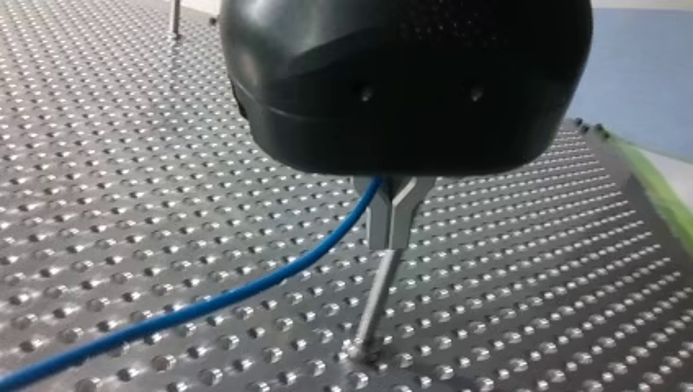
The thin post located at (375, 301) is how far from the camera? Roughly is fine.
It's roughly 22cm from the lens.
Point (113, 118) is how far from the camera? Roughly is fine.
It's roughly 38cm from the lens.
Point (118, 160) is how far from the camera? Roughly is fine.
It's roughly 33cm from the lens.
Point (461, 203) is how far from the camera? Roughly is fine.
It's roughly 40cm from the lens.
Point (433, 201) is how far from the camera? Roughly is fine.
It's roughly 39cm from the lens.
